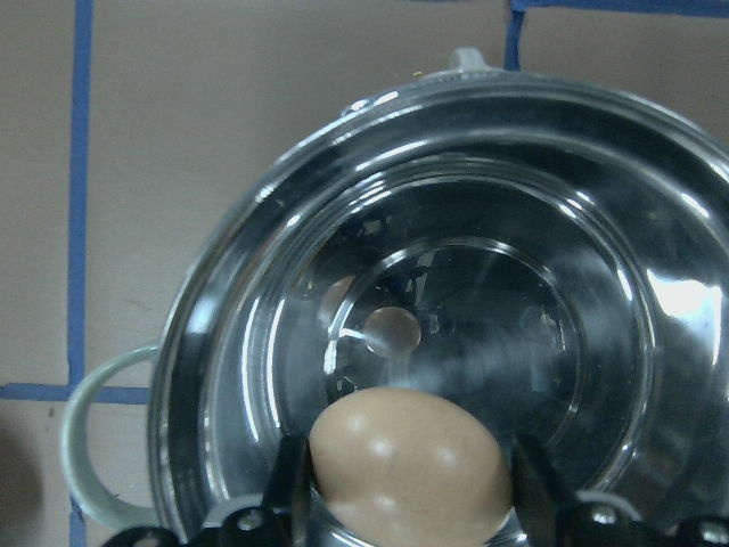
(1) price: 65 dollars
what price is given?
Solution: 65 dollars
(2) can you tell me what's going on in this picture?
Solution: a gripper is holding a smooth, rounded tan object over a shiny metal container with a pale handle, on a surface marked with tape lines.
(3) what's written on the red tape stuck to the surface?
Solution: the tape is blue, not red, and i don't see any writing on it.
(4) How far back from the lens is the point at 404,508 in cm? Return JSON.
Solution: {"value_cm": 13.5}
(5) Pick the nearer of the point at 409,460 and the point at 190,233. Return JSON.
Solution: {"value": "point at 409,460"}
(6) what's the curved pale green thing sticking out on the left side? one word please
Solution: handle
